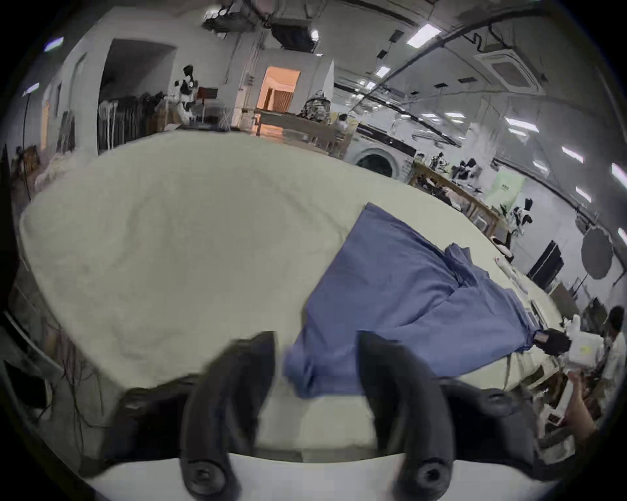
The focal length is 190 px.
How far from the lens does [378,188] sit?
69.9 centimetres

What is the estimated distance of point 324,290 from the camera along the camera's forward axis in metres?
0.230

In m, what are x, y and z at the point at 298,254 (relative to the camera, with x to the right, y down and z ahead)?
(-0.022, 0.006, 0.265)

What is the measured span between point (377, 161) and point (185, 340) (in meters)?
1.752

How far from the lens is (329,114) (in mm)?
1446

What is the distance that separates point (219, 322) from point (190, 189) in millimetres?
292

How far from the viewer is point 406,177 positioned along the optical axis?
1.538 meters

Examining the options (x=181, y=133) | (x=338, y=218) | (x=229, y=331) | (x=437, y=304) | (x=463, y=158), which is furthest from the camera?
(x=463, y=158)

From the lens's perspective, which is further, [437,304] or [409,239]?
[409,239]

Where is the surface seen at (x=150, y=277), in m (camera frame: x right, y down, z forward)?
(-0.193, 0.031, 0.162)

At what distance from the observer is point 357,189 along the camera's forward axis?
1.944 feet

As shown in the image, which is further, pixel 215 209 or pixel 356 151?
pixel 356 151

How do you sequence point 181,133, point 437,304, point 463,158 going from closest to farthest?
1. point 437,304
2. point 181,133
3. point 463,158

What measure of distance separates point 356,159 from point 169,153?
1435 millimetres

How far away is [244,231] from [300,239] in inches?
3.46

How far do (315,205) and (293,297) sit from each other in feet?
0.802

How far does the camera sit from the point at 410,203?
70.1 cm

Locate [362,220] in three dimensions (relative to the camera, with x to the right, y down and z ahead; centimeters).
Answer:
(10.7, -6.6, 39.4)

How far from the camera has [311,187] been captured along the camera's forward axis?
47.9cm

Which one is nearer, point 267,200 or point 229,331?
point 229,331

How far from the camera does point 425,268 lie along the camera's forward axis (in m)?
0.324

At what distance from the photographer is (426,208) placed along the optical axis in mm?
737

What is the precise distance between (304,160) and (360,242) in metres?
0.531
